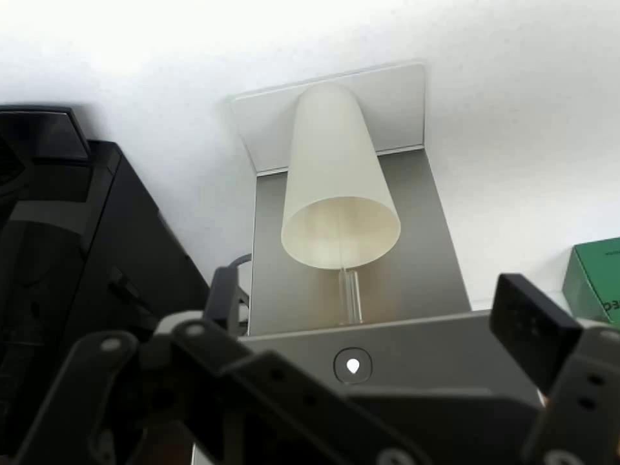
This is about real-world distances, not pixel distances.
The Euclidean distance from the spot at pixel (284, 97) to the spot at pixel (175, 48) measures 107 mm.
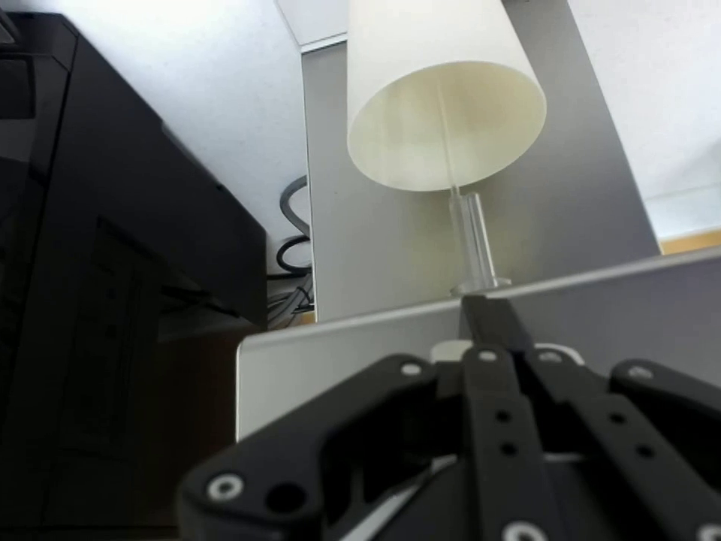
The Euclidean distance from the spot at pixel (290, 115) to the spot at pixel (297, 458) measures 416 mm.
